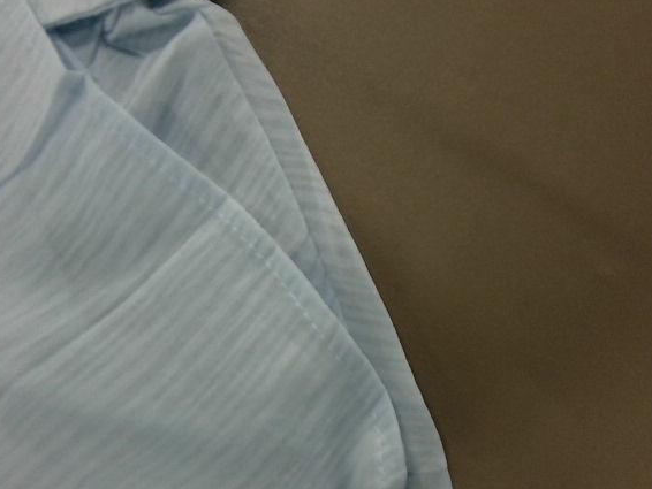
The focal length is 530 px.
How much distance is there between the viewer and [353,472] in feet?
0.50

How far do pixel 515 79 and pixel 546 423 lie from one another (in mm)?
98

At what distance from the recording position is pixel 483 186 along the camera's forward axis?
0.15m

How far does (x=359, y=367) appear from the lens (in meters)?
0.15

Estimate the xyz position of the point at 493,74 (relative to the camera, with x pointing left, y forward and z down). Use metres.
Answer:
(-0.048, 0.154, -0.049)

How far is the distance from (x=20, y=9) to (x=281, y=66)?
0.294 feet

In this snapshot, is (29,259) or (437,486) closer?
(437,486)

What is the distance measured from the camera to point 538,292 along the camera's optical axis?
15.1 centimetres

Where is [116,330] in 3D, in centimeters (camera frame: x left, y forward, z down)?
(6.3, 15.9, 2.6)

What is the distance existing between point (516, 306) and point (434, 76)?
70 millimetres

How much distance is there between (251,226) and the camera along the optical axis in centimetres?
15.7

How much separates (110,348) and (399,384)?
8.6 cm

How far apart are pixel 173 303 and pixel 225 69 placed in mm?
73

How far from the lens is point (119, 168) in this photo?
0.17 metres

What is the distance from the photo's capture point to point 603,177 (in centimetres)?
14.9

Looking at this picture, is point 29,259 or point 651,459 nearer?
point 651,459

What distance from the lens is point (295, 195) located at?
15.9cm

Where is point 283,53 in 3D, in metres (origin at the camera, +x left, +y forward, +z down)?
(0.013, 0.162, -0.058)

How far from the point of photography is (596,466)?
147mm

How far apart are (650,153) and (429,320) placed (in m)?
0.08
